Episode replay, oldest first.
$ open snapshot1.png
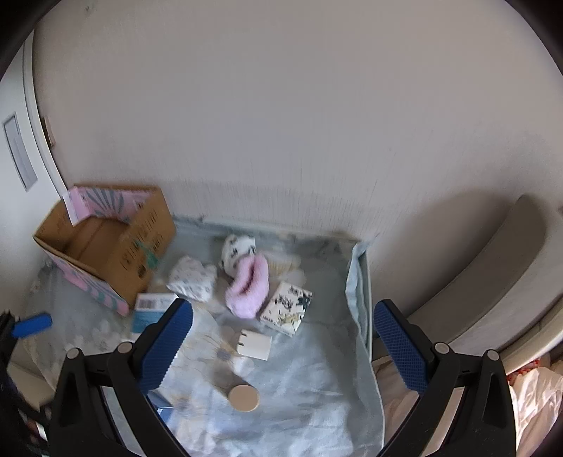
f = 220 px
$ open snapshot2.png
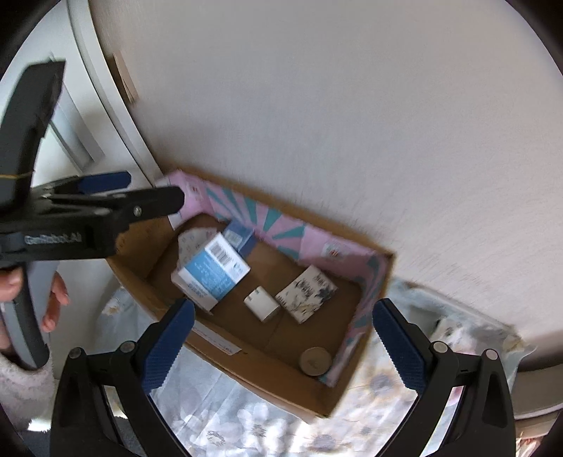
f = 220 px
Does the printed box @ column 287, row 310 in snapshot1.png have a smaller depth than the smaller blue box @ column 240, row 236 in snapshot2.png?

yep

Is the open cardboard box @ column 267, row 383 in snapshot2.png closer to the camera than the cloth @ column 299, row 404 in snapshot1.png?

yep

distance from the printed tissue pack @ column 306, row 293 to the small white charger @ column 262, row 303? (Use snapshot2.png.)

5.5 cm

